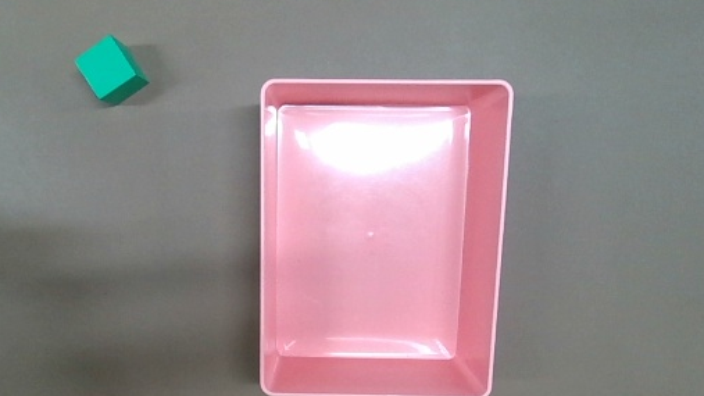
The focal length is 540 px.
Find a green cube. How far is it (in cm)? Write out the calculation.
Pixel: (113, 74)
Edges: (94, 46), (128, 96)
Apparent size = √((128 - 94)² + (96 - 46)²) = 60 px
Actual size ≈ 6.2 cm
Distance = focal length × actual size / apparent size = 540 × 6.2 / 60 = 55.8 cm
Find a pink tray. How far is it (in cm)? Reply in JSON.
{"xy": [385, 171], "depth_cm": 62.2}
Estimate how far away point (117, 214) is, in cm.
64.9
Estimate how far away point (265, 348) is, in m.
0.596
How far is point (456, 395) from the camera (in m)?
0.570
